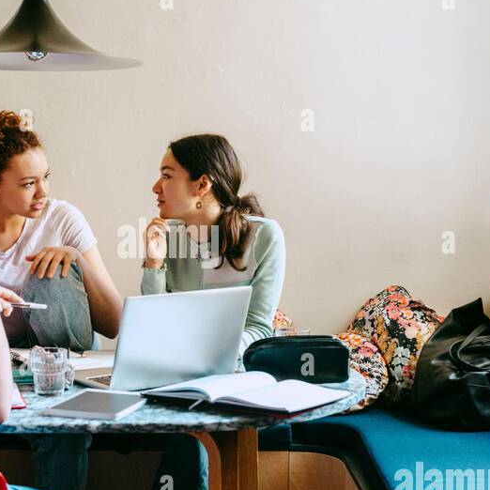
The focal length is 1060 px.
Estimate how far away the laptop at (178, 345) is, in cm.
223.8
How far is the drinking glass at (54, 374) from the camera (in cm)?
220.9
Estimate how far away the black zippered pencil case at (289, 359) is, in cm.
242.8
